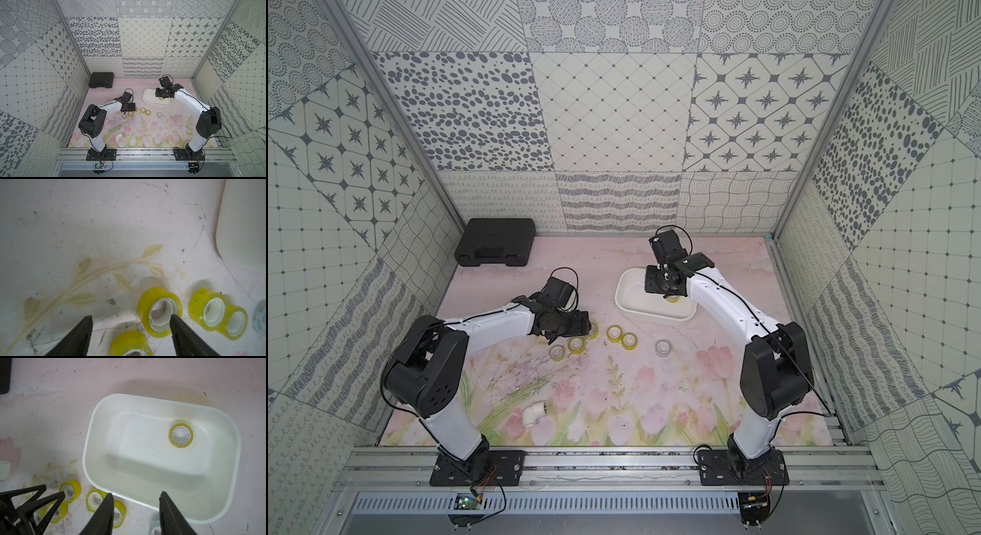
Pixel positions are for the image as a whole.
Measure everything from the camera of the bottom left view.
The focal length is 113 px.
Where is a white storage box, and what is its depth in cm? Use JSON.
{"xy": [87, 449], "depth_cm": 22.6}
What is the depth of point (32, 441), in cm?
31.9
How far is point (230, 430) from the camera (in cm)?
18.6
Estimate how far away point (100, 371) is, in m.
0.297
